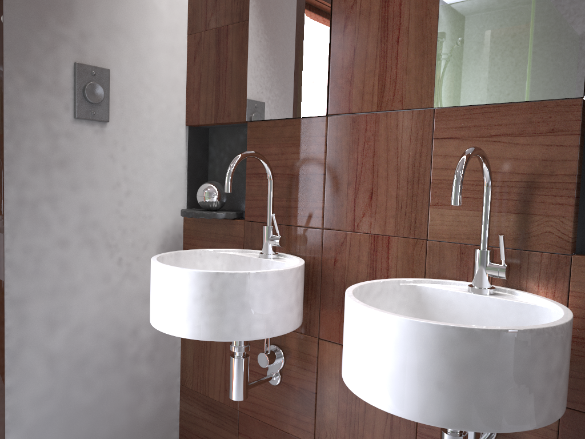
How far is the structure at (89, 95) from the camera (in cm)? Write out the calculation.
Opposite edges: (92, 65), (91, 120)
Actual span: about 16.6 cm
Span in the image = sqrt((92 - 91)^2 + (120 - 65)^2) = 55 px
Focal length: about 510 px
Depth = focal length * actual span / span in the image = 510 * 16.6 / 55 = 153.9 cm
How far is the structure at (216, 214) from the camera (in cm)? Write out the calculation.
Opposite edges: (180, 212), (244, 216)
Actual span: about 21.8 cm
Span in the image = sqrt((244 - 180)^2 + (216 - 212)^2) = 64 px
Depth = focal length * actual span / span in the image = 510 * 21.8 / 64 = 173.7 cm
